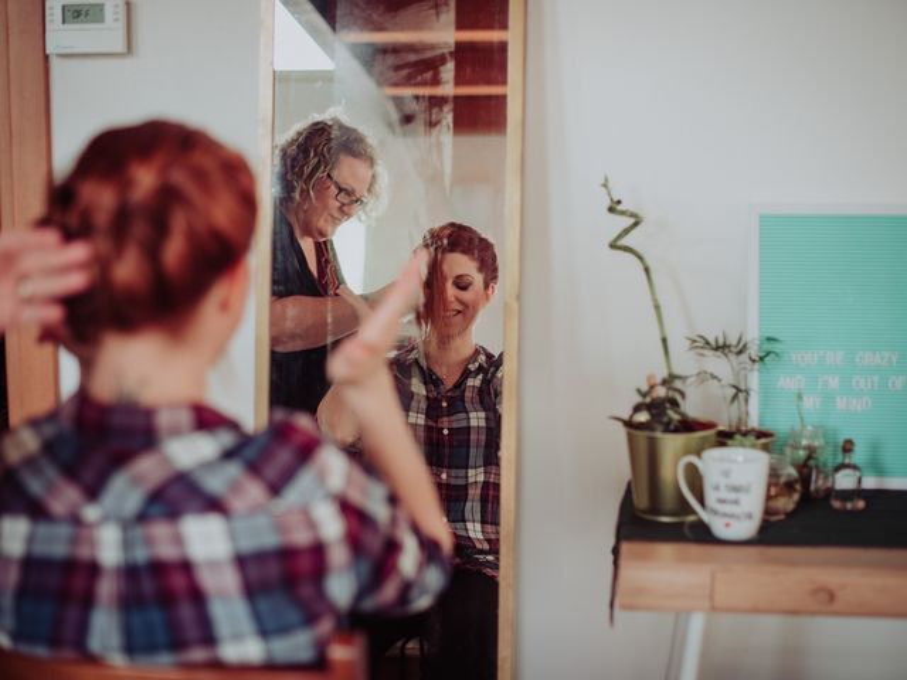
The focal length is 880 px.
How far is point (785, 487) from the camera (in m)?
1.55
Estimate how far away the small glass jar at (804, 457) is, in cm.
166.3
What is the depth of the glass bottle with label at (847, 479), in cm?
164.8
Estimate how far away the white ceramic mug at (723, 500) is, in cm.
142.9
